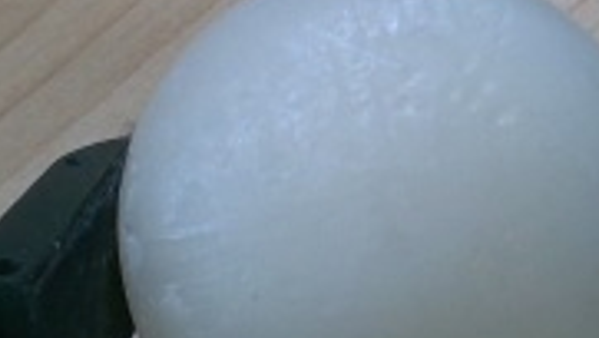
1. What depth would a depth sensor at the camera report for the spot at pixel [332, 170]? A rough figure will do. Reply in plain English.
Approximately 71 mm.
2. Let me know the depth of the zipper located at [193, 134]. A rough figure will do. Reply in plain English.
I don't see the zipper anywhere in the frame.
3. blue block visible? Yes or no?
No.
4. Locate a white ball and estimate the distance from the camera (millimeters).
[398, 233], 70 mm
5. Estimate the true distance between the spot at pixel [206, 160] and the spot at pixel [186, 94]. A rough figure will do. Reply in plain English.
approx 9 mm
